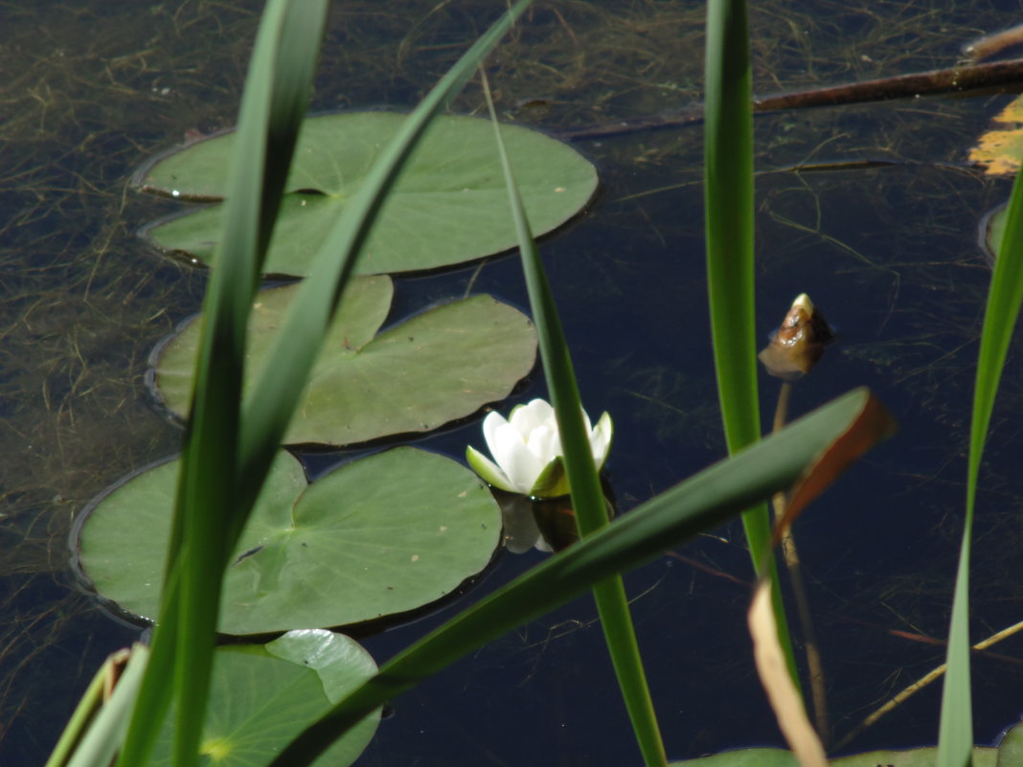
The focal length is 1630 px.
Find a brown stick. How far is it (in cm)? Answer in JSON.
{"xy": [799, 592], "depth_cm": 89.0}
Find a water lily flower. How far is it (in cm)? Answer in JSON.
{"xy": [532, 450], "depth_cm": 94.4}
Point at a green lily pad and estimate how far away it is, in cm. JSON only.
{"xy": [415, 210], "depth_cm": 116.9}
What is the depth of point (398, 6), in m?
1.426
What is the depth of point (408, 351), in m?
1.056
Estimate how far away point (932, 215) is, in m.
1.141
